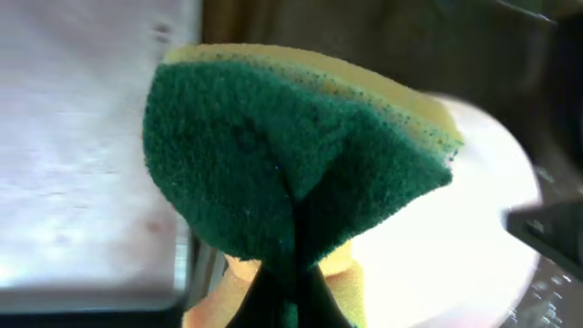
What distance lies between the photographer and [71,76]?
0.167m

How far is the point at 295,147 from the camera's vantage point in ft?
0.246

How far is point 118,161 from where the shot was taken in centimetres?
17.6

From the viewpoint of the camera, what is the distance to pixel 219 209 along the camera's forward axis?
0.083 meters

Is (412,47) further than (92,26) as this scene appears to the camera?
Yes

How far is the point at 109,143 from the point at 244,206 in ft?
0.443

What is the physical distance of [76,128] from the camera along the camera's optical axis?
0.171m

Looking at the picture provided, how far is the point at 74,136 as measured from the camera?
6.74 inches

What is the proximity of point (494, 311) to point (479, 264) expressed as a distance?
1.69 inches

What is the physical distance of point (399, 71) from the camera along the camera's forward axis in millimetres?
201

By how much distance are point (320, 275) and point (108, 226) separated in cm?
15.8

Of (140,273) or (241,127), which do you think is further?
(140,273)

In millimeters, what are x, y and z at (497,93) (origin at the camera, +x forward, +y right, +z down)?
(213, 149, -52)

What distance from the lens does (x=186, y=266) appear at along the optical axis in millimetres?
191

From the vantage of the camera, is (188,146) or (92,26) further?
(92,26)

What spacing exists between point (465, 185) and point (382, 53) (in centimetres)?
11.5

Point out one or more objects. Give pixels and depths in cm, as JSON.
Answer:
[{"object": "soft sponge", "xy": [291, 155], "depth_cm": 7.6}]

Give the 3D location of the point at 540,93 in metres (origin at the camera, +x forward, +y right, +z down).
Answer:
(0.218, 0.185, -0.053)
